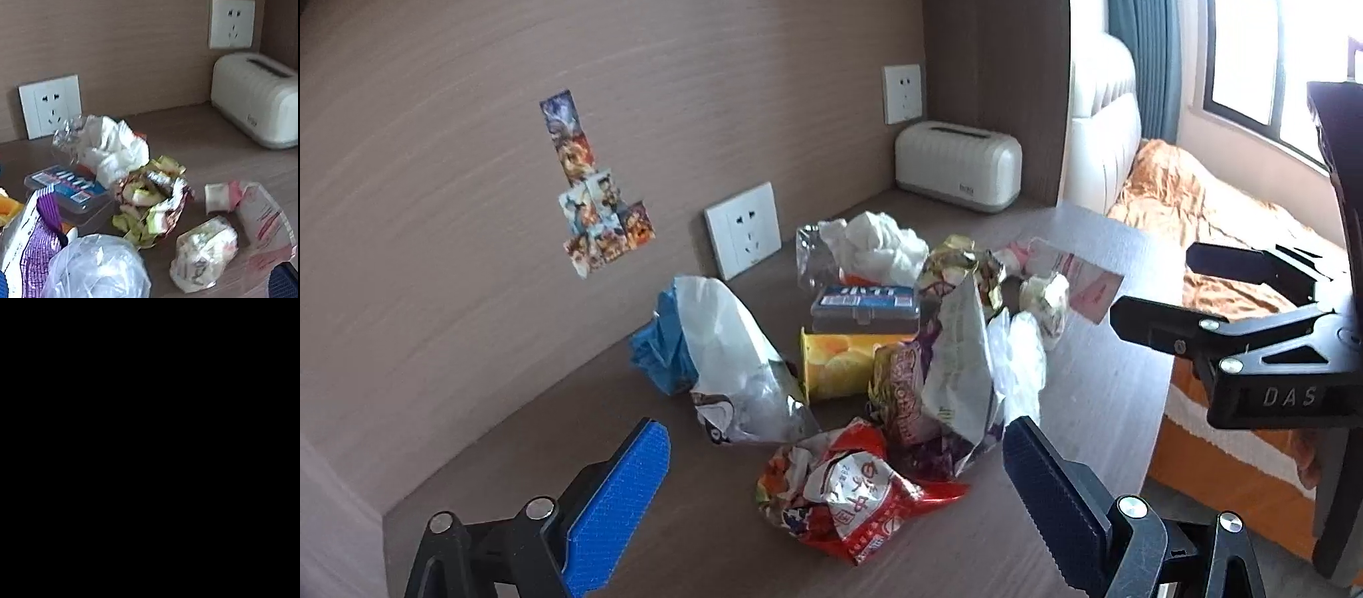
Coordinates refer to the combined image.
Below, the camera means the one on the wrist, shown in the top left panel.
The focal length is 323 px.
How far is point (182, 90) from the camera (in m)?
0.512
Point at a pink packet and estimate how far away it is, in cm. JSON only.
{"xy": [262, 222], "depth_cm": 28.4}
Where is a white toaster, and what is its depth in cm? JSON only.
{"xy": [267, 104], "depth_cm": 38.9}
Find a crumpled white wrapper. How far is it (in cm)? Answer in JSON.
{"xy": [204, 251], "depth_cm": 23.8}
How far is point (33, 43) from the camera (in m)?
0.387
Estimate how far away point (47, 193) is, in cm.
19.8
